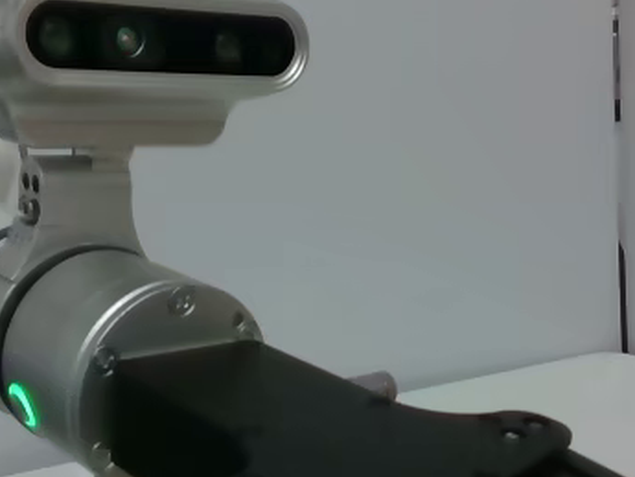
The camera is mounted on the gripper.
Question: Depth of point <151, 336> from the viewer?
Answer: 25.7 cm

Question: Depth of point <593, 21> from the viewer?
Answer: 76.9 cm

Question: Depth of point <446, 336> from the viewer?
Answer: 79.9 cm

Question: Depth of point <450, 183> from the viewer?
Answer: 77.1 cm

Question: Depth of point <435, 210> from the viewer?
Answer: 77.3 cm

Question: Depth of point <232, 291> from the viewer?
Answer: 75.1 cm

